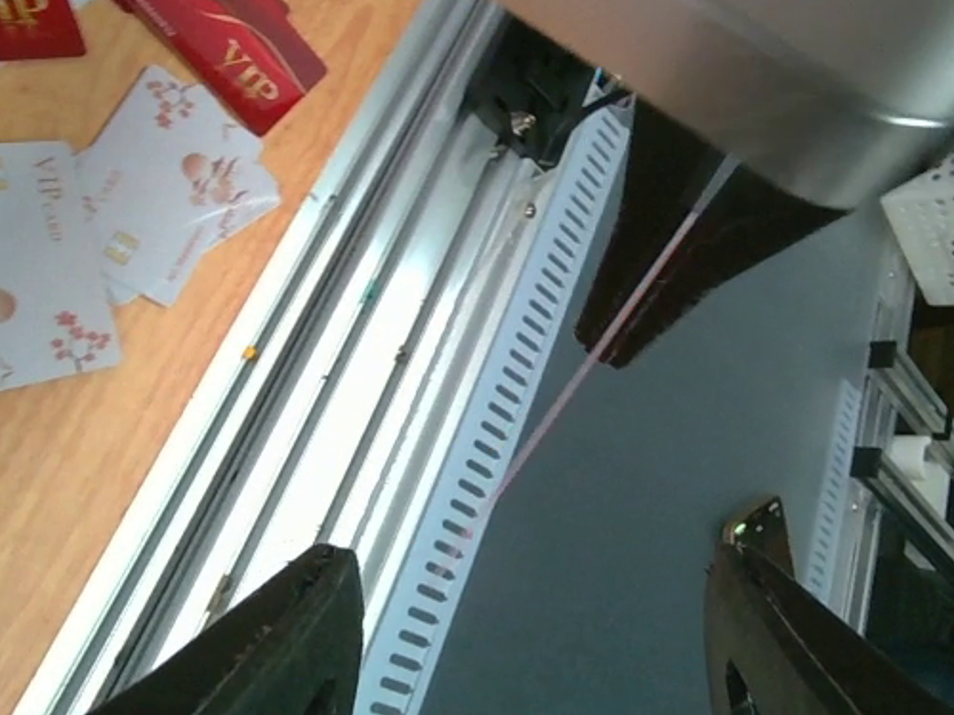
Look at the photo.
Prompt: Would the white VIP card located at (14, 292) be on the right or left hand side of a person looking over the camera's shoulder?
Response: left

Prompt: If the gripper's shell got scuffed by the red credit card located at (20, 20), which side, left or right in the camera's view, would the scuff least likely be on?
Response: right

